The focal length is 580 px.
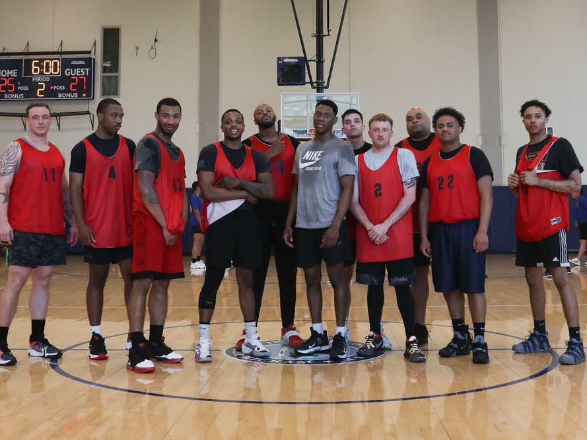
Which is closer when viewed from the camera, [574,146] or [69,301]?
[69,301]

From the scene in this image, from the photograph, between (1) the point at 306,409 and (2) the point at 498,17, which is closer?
(1) the point at 306,409

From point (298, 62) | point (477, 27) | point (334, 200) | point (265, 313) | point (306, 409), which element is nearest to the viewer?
point (306, 409)

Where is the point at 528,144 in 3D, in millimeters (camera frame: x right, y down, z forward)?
(1831, -587, 4545)

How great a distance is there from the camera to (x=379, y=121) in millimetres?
4296

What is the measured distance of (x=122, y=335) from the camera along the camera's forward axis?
16.7ft

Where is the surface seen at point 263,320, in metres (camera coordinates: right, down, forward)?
(-0.30, 1.03, 5.89)

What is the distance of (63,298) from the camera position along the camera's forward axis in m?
7.58

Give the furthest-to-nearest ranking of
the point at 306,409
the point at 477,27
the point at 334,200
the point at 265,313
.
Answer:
the point at 477,27 > the point at 265,313 > the point at 334,200 > the point at 306,409

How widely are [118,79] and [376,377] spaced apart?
539 inches

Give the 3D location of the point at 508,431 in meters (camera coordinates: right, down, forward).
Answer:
(0.97, 0.95, 2.62)

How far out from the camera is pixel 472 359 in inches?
158

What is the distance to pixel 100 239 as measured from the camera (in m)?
4.09

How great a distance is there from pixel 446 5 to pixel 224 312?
11987 millimetres

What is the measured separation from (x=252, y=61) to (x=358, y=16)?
9.89 feet

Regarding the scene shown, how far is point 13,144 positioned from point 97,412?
2172 millimetres

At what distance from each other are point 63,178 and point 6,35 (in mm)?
13366

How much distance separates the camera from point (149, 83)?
15364mm

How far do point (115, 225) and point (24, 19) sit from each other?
13.9m

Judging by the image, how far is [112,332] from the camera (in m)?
5.25

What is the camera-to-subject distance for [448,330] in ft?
17.3

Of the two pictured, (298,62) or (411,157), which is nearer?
(411,157)

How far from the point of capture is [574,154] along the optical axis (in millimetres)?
4204
